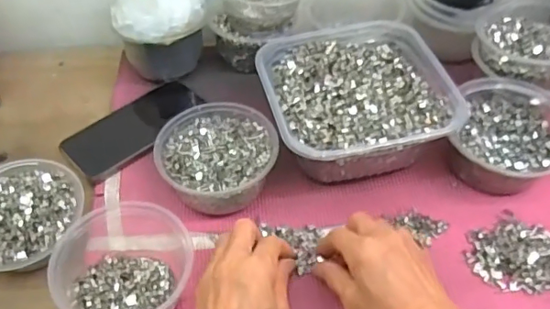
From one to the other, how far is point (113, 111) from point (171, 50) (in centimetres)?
10.2

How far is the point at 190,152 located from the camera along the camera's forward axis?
1.604 feet

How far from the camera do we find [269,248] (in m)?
0.407

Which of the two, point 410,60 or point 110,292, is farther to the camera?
point 410,60

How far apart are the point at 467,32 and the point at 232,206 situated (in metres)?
0.325

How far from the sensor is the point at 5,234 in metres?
0.433

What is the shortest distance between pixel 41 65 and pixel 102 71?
89 mm

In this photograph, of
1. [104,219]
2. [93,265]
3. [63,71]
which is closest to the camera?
[93,265]

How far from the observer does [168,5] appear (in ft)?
1.915

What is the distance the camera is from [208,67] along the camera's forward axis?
0.644 metres

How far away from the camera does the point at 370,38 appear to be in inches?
23.14

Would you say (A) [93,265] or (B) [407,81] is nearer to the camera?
(A) [93,265]

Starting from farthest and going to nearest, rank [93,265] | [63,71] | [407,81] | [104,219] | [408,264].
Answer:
[63,71], [407,81], [104,219], [93,265], [408,264]

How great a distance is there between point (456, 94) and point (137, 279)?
334 mm

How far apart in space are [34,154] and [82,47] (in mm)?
197

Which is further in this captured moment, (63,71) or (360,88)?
(63,71)

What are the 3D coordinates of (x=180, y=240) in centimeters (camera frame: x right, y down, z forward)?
(-8.0, 7.2, 42.7)

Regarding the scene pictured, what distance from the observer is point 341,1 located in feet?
2.233

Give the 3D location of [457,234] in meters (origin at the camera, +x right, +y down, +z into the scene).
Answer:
(0.166, 0.074, 0.491)

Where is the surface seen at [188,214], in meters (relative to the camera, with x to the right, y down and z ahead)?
(-0.086, 0.059, 0.503)

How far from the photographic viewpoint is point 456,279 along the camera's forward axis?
0.464 meters

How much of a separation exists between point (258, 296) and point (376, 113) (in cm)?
21.8

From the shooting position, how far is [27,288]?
47.6cm
